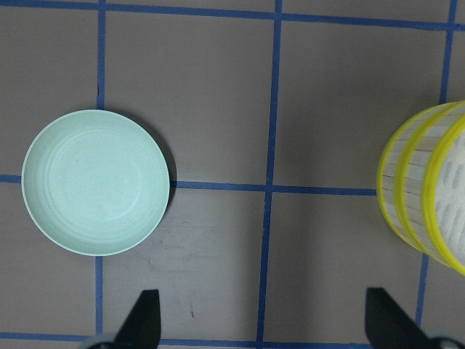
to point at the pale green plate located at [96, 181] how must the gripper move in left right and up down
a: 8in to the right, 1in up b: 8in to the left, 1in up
b
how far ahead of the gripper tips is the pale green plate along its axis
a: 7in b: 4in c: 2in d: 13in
d
